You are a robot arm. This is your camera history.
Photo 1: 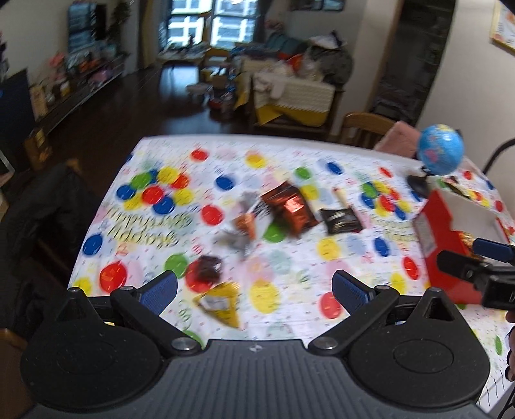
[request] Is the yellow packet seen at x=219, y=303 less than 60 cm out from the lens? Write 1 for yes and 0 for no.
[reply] 1
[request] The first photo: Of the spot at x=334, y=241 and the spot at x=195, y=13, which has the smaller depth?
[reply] spot at x=334, y=241
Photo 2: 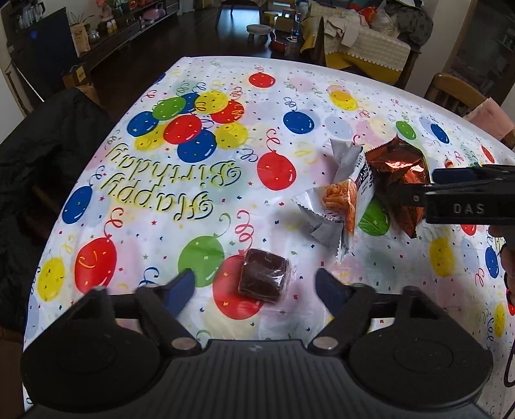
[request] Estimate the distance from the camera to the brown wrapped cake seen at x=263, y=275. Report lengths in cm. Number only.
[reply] 15.9
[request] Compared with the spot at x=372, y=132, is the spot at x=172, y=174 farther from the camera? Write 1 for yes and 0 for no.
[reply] 0
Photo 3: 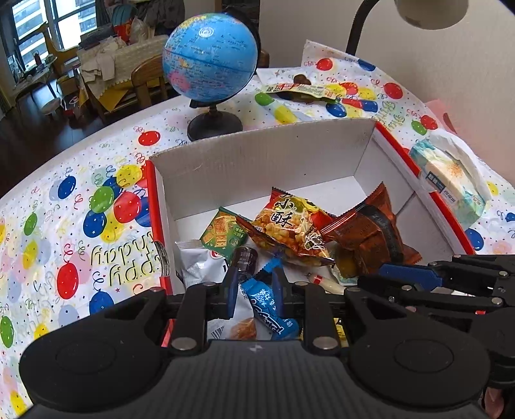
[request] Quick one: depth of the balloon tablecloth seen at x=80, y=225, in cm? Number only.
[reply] 28.6
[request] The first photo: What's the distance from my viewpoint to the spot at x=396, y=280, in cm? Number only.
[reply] 35.7
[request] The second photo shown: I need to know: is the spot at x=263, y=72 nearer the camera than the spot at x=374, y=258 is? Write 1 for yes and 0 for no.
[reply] 0
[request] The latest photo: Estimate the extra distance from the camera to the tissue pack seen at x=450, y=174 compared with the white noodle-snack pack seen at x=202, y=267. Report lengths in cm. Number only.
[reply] 7.1
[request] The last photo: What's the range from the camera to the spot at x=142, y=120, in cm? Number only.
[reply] 42.5
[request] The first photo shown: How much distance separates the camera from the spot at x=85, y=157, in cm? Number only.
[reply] 160.6
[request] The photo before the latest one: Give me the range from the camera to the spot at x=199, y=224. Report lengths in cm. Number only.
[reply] 19.9
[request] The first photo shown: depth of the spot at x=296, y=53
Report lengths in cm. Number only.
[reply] 240.1
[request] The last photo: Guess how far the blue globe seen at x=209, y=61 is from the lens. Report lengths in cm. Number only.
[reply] 24.7
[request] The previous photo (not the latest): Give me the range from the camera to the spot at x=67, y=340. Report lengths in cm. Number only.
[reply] 4.8
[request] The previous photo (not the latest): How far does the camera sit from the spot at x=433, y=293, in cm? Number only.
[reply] 17.8
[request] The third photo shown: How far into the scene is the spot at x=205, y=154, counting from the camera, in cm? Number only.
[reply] 23.7
